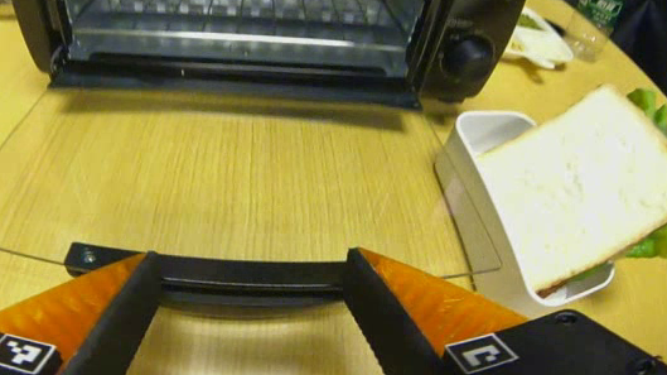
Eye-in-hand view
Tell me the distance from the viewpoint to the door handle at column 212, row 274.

15.6 cm

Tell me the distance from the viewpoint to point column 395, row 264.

14.6 cm

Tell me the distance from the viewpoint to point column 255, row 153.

24.0 cm

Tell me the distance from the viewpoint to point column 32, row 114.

21.8 cm

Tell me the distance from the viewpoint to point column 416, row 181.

25.1 cm

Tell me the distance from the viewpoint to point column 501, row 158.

21.4 cm

